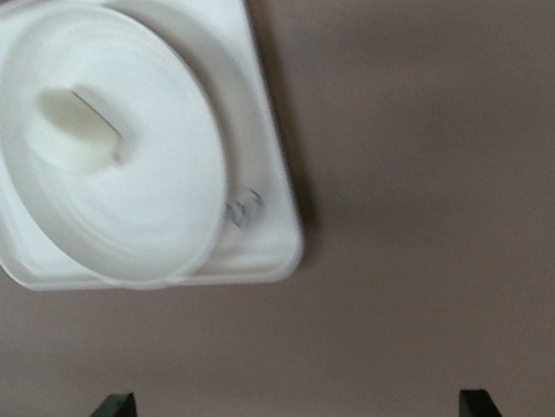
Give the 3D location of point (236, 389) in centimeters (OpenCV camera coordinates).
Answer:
(-3.3, 14.9, 45.7)

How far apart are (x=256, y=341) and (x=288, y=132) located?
17.2 centimetres

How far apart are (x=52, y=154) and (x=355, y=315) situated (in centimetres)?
24.4

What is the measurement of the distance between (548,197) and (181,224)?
0.26m

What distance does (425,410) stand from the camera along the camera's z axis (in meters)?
0.38

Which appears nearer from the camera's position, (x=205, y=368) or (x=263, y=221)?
(x=263, y=221)

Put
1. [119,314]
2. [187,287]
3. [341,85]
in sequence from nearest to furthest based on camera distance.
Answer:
[341,85] < [187,287] < [119,314]

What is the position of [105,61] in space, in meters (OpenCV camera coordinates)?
(-0.120, -0.103, 0.396)

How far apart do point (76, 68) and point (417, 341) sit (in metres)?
0.31

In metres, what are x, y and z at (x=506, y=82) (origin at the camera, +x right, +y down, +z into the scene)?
(0.122, -0.067, 0.278)

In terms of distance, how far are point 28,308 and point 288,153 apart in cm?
33.6

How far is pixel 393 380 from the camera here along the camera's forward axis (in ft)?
1.25

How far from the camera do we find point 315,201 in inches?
14.19

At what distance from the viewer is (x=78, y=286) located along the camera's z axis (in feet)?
1.63

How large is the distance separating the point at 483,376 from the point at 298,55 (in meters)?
0.24

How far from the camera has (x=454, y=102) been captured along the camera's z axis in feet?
0.97

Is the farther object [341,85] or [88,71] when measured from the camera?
[88,71]

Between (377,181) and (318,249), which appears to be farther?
(318,249)

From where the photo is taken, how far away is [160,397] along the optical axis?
0.51 meters

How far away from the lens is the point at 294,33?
32.6 cm

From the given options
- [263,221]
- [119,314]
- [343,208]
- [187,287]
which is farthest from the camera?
[119,314]

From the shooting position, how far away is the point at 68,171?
0.42 metres

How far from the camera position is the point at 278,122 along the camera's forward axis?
35.2 cm
